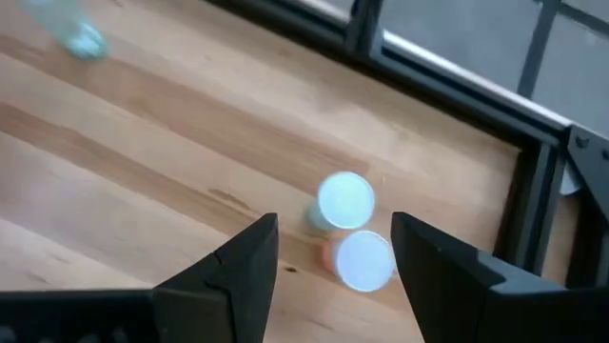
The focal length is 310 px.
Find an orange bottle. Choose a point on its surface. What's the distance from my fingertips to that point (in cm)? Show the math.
Where the fingertips would meet: at (340, 223), depth ≈ 10.9 cm
Orange bottle: at (362, 259), depth ≈ 13.4 cm
Forward = object depth − fingertip depth = 13.4 − 10.9 = 2.5 cm
Right of the fingertips ≈ 1.2 cm
Down from the fingertips ≈ 2.0 cm
Distance = √(forward² + right² + down²) = √(2.5² + 1.2² + 2.0²) = 3.4 cm
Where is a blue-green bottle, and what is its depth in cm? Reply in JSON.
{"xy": [344, 201], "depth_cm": 13.8}
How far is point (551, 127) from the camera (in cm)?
21.5
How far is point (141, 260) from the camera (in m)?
0.18
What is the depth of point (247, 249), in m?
0.07
